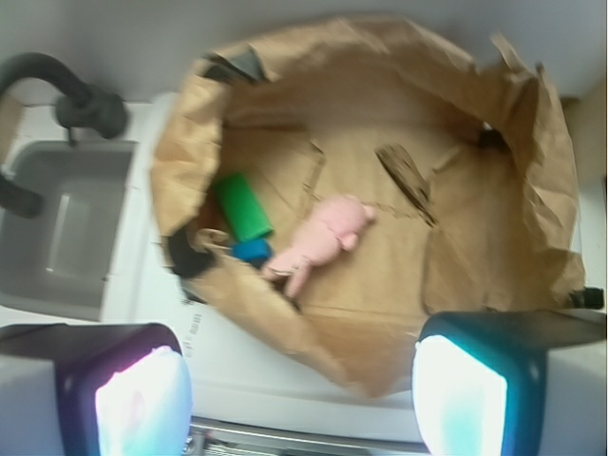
the wood chip at [407, 178] depth beyond the paper bag at [532, 142]	3.6 inches
camera range to the point at [369, 116]	11.1 inches
the pink plush at [324, 237] depth (from camera)	9.1 inches
range to the point at [294, 89]	10.5 inches
straight-line distance the point at [225, 373] to the point at [369, 116]	10.1 inches
